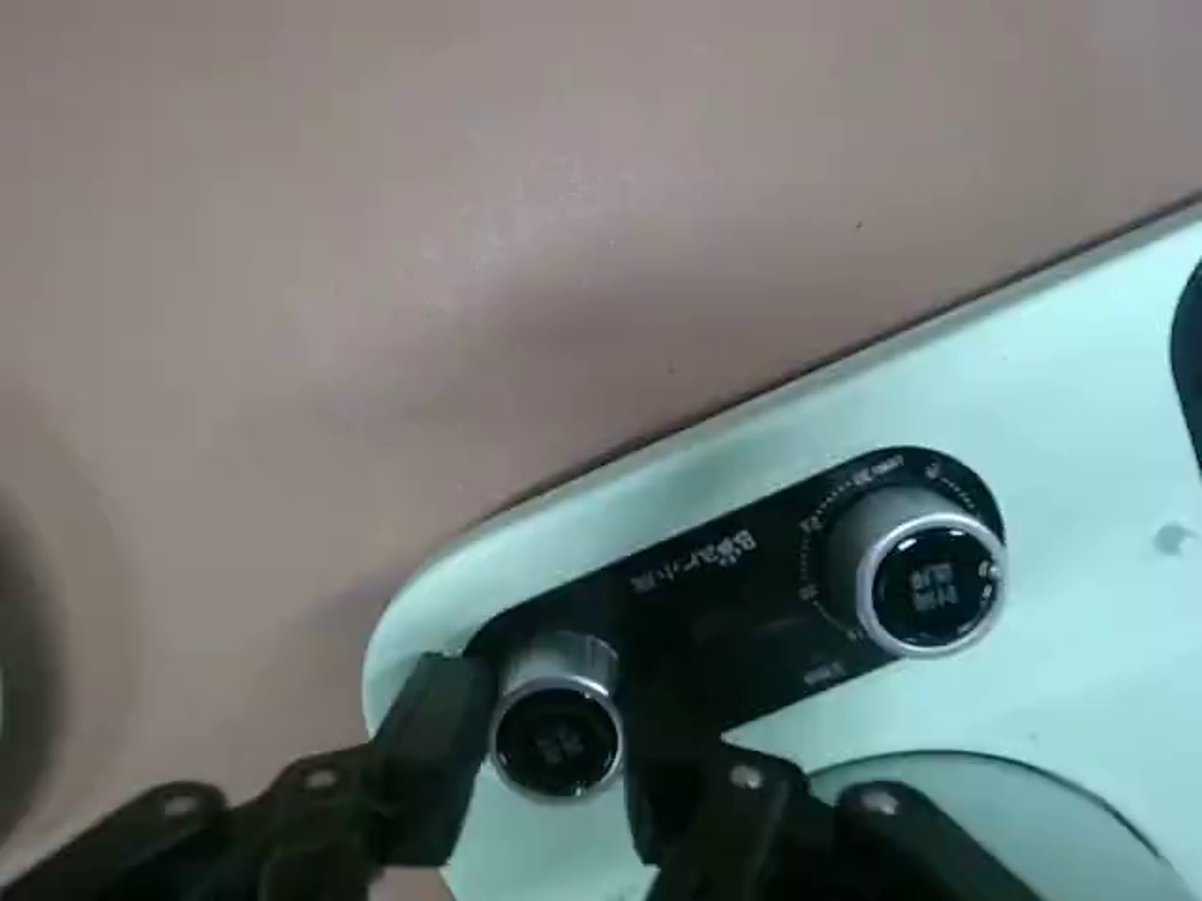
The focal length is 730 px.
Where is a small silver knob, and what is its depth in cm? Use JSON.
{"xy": [915, 567], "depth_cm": 14.8}
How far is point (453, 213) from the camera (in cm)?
19.9
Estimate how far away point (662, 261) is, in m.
0.202
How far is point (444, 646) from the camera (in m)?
0.171
